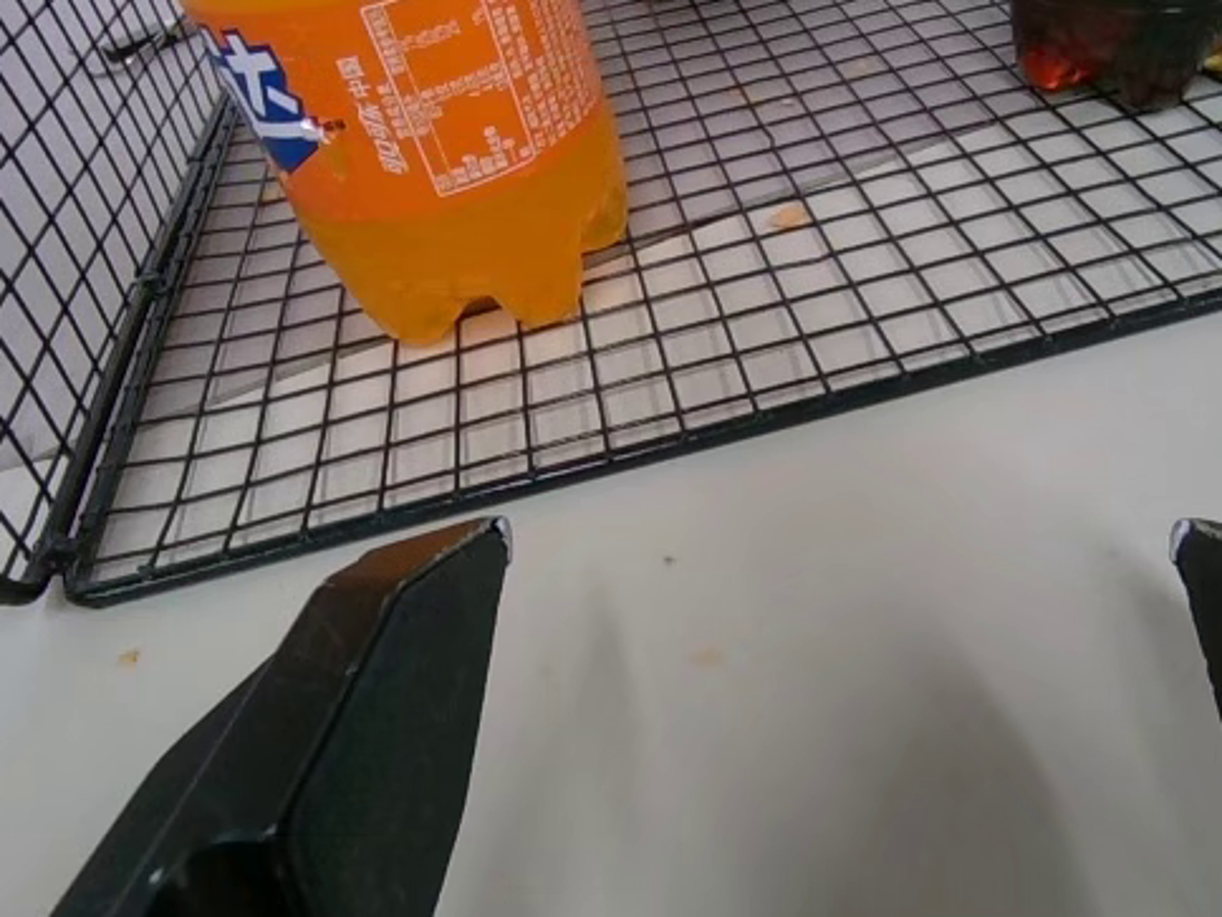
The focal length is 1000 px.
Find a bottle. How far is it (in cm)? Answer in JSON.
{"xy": [400, 51], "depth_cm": 15.7}
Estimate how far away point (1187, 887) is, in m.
0.11
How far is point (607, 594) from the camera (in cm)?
15.1
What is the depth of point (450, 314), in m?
0.20
